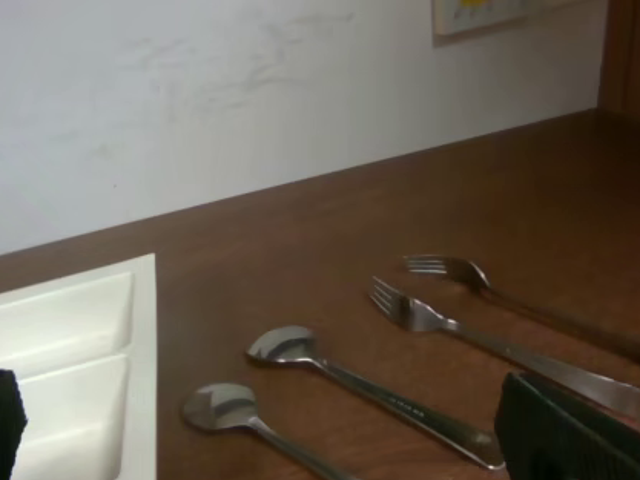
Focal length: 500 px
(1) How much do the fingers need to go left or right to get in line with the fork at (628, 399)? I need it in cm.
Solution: 20.9 centimeters to the right
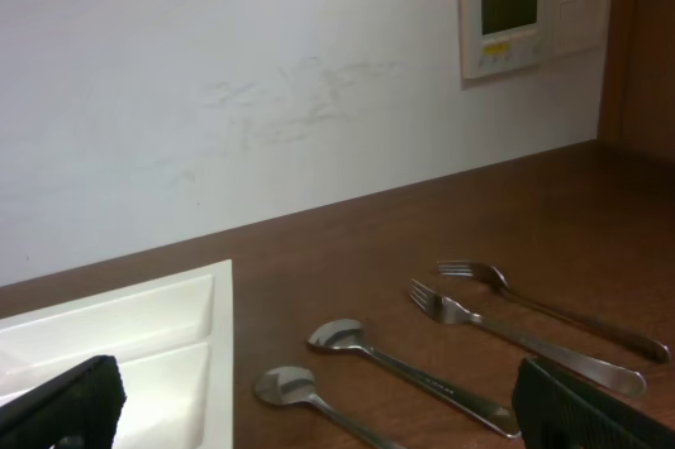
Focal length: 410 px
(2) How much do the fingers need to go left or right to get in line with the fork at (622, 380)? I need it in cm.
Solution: 20.9 centimeters to the right
